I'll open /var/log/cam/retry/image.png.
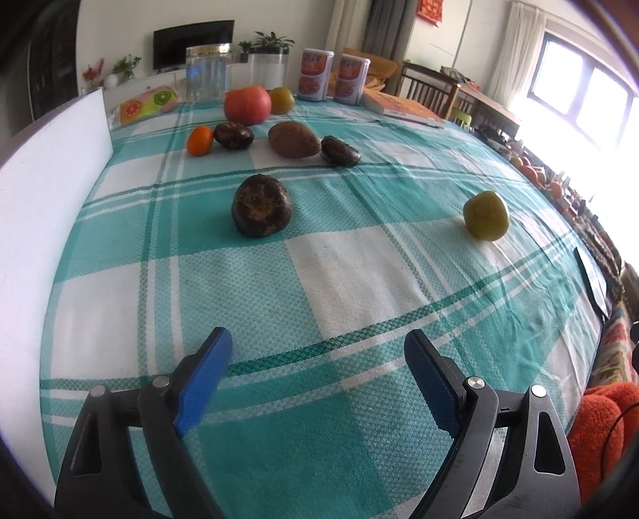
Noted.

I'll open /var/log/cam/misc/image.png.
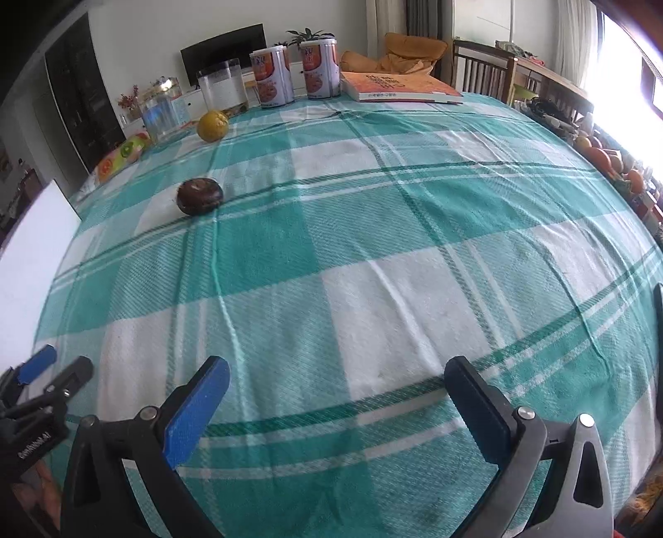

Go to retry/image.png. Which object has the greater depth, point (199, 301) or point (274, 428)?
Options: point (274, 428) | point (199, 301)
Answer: point (199, 301)
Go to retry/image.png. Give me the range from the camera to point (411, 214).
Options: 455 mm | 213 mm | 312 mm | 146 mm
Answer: 213 mm
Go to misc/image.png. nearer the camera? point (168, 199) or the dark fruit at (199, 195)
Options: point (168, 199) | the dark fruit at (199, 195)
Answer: the dark fruit at (199, 195)
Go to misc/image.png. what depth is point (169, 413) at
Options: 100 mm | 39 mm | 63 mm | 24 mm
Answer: 63 mm
